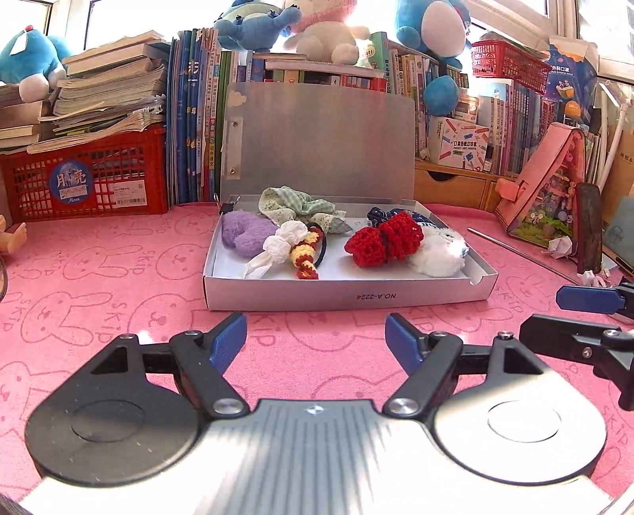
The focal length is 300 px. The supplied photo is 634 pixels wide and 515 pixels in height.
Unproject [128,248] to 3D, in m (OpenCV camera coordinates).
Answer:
(-0.237, -0.001, 0.321)

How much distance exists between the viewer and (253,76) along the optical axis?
41.2 cm

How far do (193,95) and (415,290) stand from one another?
401 millimetres

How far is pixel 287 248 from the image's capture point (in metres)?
0.30

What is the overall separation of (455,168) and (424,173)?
0.234ft

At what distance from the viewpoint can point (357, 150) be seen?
0.46 metres

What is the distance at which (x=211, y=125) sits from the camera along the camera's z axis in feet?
1.37

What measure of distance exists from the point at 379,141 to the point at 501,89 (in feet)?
1.13

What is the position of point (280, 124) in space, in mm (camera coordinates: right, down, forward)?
(-56, -194, 430)

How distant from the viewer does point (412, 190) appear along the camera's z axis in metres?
0.47

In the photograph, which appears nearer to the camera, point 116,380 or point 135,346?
point 116,380

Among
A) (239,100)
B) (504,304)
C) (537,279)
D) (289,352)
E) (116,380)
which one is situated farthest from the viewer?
(239,100)

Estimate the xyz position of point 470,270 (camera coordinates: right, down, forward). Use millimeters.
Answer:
(182, 25, 317)

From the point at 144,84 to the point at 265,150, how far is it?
218mm

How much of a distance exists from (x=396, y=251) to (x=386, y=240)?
0.02 metres

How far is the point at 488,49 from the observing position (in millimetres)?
479

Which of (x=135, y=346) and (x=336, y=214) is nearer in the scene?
(x=135, y=346)

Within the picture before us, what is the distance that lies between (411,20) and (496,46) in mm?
220

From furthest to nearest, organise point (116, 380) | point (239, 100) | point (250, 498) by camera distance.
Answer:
point (239, 100) > point (116, 380) > point (250, 498)

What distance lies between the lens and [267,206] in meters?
0.35

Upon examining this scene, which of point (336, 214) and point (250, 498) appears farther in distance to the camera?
point (336, 214)

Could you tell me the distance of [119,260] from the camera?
0.29 m

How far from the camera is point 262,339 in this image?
223 mm
